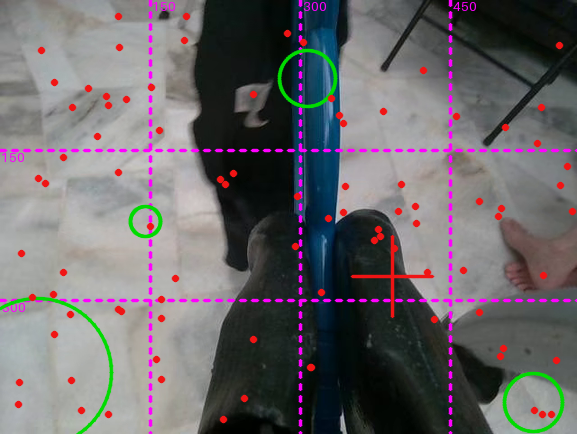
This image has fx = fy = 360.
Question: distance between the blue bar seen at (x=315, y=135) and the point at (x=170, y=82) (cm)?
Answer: Taking depth into account, the blue bar seen at (x=315, y=135) and the point at (x=170, y=82) are 109.4 cm apart.

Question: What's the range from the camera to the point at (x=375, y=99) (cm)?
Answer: The point at (x=375, y=99) is at a depth of 110.7 cm.

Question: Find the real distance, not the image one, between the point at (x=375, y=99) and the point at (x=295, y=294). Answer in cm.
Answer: In the real scene, the point at (x=375, y=99) and the point at (x=295, y=294) are separated by 114.0 cm, point to point.

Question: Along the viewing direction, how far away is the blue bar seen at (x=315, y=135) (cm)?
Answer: The distance from the camera to the blue bar seen at (x=315, y=135) is 8.3 cm.

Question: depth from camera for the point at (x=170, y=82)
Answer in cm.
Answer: As far as I can tell, the point at (x=170, y=82) is 104.4 cm from the camera.

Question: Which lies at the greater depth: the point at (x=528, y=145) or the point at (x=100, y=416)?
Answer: Measured from the camera, the farther of the point at (x=528, y=145) and the point at (x=100, y=416) is the point at (x=528, y=145).

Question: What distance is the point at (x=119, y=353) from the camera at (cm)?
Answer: In camera coordinates, the point at (x=119, y=353) has a depth of 70.1 cm.

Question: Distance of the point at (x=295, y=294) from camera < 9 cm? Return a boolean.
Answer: true

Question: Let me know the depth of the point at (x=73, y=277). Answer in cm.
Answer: The point at (x=73, y=277) sits 75.9 cm from the camera.

